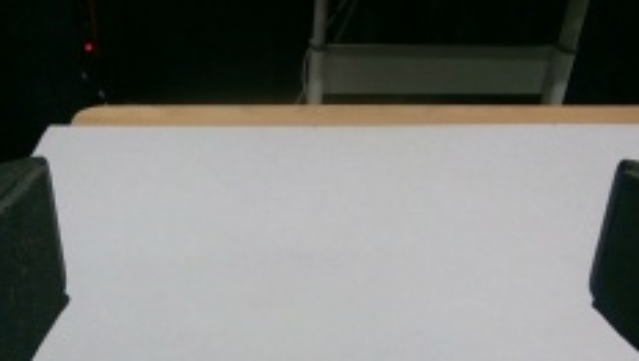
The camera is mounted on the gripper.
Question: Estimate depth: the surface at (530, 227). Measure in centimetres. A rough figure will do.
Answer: 36 centimetres.

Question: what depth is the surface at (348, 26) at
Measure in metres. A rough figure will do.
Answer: 2.23 metres.

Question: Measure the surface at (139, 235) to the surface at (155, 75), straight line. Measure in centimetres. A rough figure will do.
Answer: 176 centimetres.

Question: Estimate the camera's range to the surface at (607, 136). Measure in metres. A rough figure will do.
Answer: 0.51 metres.

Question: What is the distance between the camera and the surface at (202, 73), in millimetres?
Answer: 1997 millimetres.

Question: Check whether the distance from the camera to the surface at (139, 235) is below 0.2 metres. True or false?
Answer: False.

